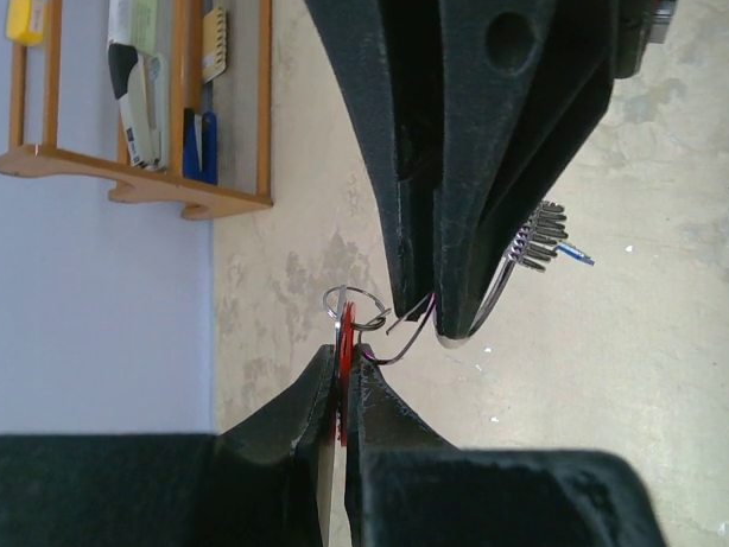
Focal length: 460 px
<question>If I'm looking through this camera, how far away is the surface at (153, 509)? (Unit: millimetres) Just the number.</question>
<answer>31</answer>
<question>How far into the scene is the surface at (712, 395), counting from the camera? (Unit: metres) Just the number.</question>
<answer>0.363</answer>
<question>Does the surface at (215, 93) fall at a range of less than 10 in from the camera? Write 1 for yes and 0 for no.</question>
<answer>0</answer>
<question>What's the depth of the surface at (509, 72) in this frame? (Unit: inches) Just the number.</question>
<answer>3.0</answer>
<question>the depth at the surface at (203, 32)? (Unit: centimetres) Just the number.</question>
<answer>77.0</answer>
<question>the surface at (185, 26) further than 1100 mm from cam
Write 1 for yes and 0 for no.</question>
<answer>0</answer>
